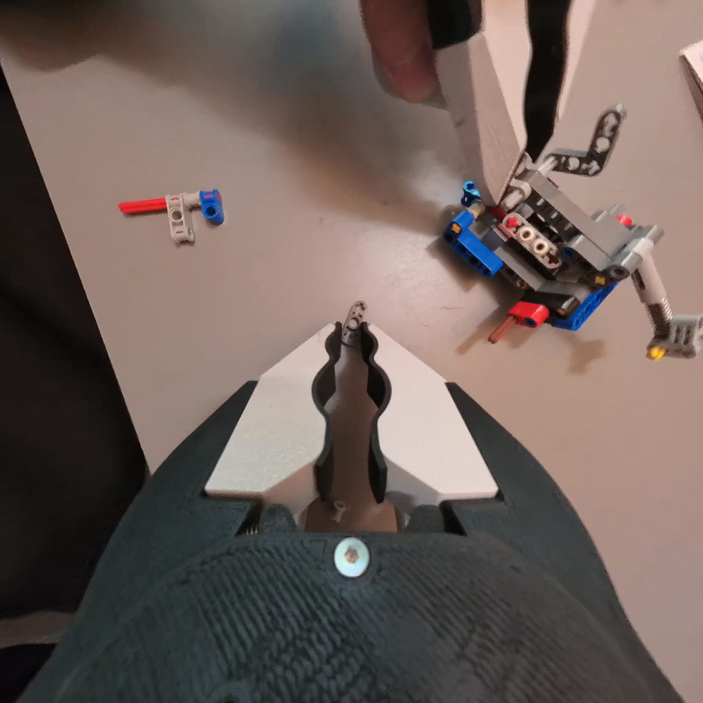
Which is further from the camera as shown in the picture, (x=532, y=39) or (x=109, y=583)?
(x=532, y=39)

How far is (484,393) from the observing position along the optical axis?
0.530 feet

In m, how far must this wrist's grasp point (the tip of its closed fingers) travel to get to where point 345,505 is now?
0.098

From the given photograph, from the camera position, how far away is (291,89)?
0.487 feet

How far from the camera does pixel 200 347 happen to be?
0.503ft

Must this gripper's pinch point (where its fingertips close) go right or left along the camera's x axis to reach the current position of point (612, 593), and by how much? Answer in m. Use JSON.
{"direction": "right", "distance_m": 0.043}

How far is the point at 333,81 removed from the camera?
0.489 ft

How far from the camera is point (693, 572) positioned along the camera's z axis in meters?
0.172

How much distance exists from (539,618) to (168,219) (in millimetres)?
192

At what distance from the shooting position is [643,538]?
169 millimetres

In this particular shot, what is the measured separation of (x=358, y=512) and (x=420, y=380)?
10.5cm

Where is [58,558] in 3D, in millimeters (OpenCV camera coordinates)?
(-143, 101, 144)

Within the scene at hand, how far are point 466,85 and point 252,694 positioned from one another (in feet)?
0.470

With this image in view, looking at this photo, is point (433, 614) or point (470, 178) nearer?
point (433, 614)

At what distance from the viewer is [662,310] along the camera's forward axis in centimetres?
12.1

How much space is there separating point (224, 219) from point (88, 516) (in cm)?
16.3

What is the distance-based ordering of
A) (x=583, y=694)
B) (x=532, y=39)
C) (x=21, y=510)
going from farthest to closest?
(x=21, y=510) > (x=532, y=39) > (x=583, y=694)

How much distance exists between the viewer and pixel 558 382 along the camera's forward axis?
163 millimetres

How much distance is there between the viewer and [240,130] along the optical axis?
14.8 centimetres

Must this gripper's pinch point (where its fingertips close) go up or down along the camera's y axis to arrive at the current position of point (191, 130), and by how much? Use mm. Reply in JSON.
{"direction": "up", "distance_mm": 96}

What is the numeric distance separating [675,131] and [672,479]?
0.191 m

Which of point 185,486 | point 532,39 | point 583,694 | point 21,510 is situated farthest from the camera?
point 21,510

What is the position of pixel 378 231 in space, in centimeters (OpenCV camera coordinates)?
(1.4, -6.3, 15.4)

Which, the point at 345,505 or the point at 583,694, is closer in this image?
the point at 583,694

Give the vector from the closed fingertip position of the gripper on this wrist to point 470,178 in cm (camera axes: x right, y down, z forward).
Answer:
(6.2, -7.6, 0.2)

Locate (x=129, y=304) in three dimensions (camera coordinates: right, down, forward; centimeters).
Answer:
(-11.3, -2.4, 15.0)

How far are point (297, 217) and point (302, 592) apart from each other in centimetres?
15.2
